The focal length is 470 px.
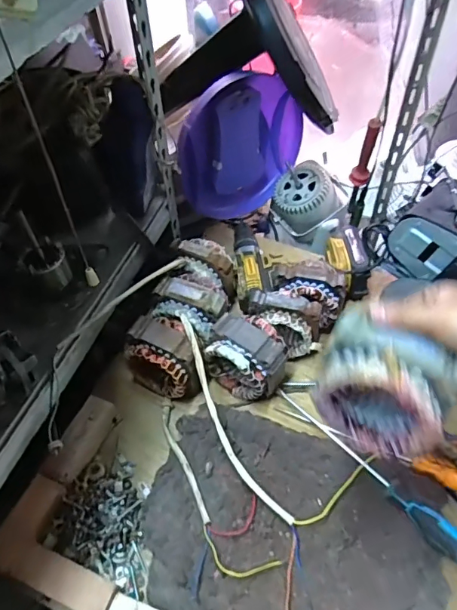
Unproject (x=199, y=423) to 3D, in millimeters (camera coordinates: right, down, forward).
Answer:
(-39, 159, 633)

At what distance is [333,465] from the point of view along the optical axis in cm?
60.6

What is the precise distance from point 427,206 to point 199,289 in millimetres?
400

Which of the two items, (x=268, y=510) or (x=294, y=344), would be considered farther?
(x=294, y=344)

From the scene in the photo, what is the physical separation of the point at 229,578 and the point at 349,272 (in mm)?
461

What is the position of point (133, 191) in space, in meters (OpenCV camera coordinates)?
(-0.144, -0.172, 0.712)

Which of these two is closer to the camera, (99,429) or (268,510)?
(268,510)

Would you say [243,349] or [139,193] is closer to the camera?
[243,349]

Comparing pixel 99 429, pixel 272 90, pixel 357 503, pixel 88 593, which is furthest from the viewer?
pixel 272 90

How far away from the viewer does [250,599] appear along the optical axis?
51.5 cm

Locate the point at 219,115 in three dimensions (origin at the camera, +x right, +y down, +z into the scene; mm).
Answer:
(-15, -322, 797)

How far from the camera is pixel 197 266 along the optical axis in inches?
28.15

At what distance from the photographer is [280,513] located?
554mm

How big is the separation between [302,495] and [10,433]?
36.7 cm

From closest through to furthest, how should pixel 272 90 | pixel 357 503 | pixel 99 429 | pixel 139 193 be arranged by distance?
pixel 357 503
pixel 99 429
pixel 139 193
pixel 272 90

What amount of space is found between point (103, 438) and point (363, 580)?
36.7 cm

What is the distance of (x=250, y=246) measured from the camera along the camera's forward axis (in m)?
0.81

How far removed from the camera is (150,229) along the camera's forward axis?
0.81 m

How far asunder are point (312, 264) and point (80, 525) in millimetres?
470

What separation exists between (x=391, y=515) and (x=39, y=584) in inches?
16.14

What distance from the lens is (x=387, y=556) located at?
0.54 meters

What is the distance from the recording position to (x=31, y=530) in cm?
55.7

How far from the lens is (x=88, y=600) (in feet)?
1.68
